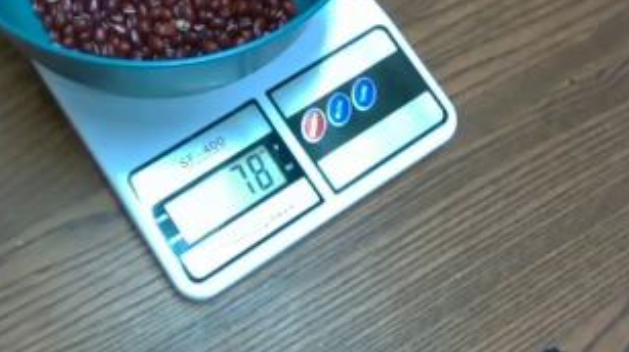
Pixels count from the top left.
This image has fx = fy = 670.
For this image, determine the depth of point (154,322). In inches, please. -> 11.1 inches
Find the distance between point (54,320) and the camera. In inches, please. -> 10.7 inches
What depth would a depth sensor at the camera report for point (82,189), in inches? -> 11.6 inches
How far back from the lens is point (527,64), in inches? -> 14.0 inches
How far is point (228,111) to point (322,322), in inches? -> 4.0 inches
